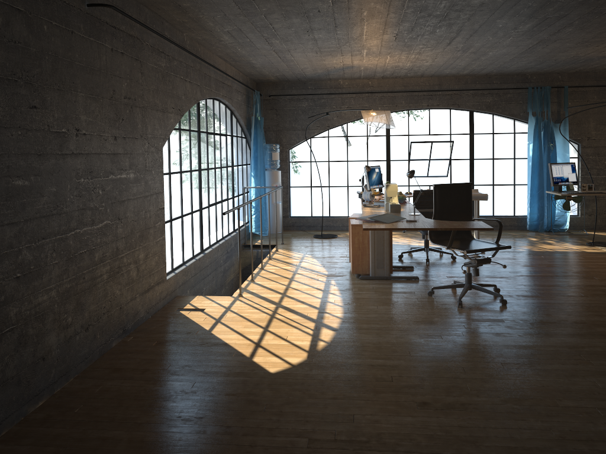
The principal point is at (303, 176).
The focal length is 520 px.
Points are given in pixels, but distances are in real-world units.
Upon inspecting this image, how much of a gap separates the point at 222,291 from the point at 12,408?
13.0 ft

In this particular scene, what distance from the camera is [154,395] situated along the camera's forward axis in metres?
2.86

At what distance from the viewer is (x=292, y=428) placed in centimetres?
249

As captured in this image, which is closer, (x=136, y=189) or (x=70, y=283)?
(x=70, y=283)

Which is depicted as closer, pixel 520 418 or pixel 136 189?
pixel 520 418

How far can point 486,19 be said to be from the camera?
4.82m

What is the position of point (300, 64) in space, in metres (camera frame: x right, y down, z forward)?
(-0.03, -1.52, 7.06)

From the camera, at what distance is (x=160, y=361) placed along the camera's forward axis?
3.33 m

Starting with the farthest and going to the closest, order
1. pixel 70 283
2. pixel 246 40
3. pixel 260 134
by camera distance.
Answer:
pixel 260 134, pixel 246 40, pixel 70 283

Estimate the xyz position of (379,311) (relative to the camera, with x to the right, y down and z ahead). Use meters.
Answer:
(0.63, 1.11, 4.29)

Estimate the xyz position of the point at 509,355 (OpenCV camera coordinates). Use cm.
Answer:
(132, 115, 333)

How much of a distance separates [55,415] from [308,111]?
667cm

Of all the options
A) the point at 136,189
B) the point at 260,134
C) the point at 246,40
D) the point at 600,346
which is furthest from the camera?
the point at 260,134

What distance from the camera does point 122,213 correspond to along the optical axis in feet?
12.4

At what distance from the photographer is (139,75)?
4107 millimetres

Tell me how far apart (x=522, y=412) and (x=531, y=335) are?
3.91ft

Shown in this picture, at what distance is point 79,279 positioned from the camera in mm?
3178

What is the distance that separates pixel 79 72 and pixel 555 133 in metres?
7.34

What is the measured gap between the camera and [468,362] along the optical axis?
323cm

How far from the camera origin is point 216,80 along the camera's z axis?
636 cm

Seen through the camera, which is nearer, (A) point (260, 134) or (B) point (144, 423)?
(B) point (144, 423)

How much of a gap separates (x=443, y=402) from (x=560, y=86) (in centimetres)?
704

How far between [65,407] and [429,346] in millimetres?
2229
